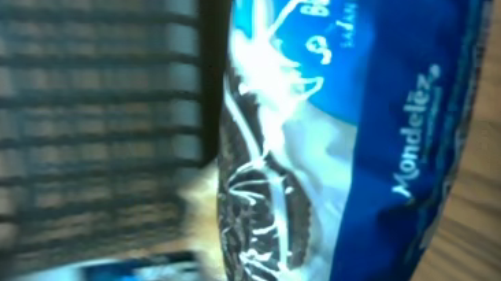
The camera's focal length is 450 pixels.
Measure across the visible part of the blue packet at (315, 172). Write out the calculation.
Physical size ≈ 3.4 cm
Opposite edges: (220, 162), (449, 187)
Size in the image = √((449 - 220)² + (187 - 162)²) = 230 px
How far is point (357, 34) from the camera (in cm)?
5.3
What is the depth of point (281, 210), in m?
0.061
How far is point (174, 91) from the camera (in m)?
0.451
